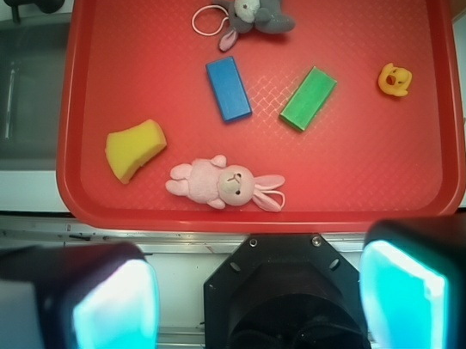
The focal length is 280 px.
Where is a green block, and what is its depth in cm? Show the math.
Position in the image: (315, 88)
Opposite edges: (291, 123), (326, 74)
Size in the image = √((326 - 291)² + (123 - 74)²) = 60 px
Real size ≈ 6.2 cm
Depth = focal length × real size / size in the image = 280 × 6.2 / 60 = 28.9 cm
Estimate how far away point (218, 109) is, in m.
0.29
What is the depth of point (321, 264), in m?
0.24
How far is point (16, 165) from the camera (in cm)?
27.7
